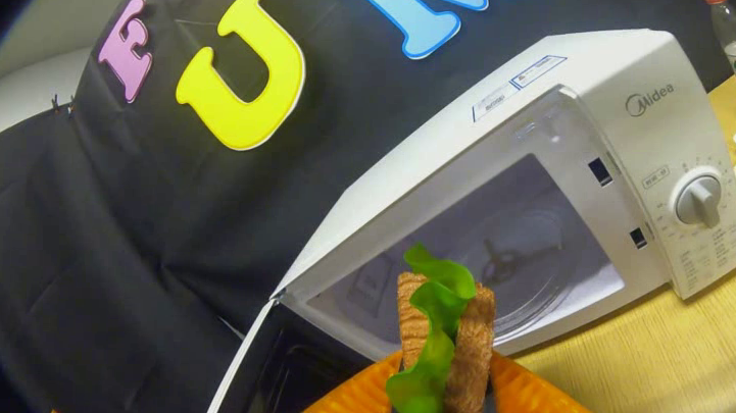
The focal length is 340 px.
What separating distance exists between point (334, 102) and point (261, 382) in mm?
489

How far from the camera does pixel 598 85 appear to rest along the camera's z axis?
0.416 ft

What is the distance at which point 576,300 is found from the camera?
257 mm

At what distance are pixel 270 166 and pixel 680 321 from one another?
0.691m

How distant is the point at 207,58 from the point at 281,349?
648 mm

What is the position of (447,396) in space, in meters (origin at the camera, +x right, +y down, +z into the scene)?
(0.025, 0.078, 0.097)

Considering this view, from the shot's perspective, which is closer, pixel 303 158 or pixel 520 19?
pixel 520 19

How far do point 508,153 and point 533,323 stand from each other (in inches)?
8.68

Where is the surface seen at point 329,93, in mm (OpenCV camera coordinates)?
(-75, -222, 538)

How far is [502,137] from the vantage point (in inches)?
6.62

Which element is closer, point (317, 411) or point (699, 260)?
point (317, 411)

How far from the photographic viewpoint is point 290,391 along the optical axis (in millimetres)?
215

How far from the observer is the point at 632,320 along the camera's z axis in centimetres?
21.7

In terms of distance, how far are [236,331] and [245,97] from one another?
0.708 meters

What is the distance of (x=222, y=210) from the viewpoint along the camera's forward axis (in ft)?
2.349

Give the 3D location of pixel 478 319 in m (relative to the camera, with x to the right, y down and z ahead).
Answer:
(0.042, 0.051, 0.115)

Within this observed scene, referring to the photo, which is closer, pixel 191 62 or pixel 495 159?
pixel 495 159

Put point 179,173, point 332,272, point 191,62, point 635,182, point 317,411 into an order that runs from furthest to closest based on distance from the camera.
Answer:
1. point 179,173
2. point 191,62
3. point 332,272
4. point 635,182
5. point 317,411

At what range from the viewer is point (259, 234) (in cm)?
71.3

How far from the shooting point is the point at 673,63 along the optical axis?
102 mm

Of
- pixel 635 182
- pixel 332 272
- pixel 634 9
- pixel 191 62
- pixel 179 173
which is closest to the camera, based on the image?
pixel 635 182

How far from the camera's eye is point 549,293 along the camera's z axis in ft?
0.960

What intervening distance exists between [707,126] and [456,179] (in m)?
0.171
